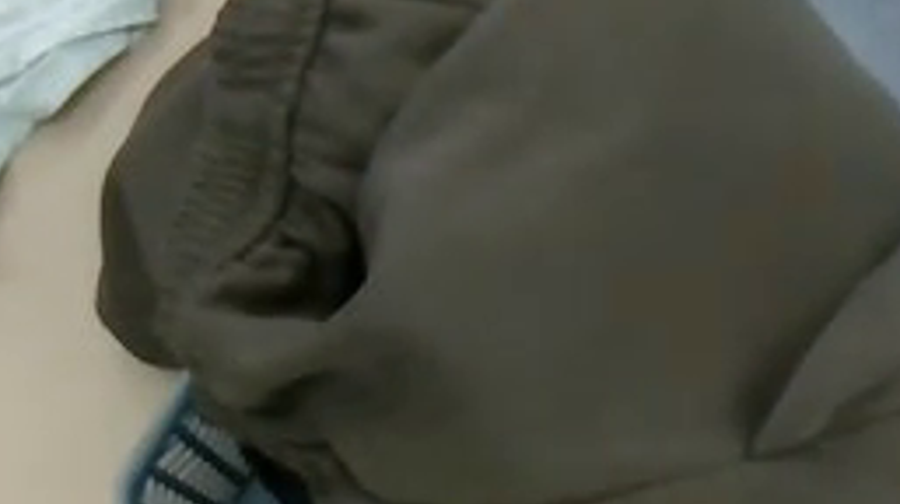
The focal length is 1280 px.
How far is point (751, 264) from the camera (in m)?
0.38
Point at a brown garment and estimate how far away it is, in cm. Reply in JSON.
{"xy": [523, 229], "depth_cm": 35.5}
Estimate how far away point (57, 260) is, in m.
0.62
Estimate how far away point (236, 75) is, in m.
0.43
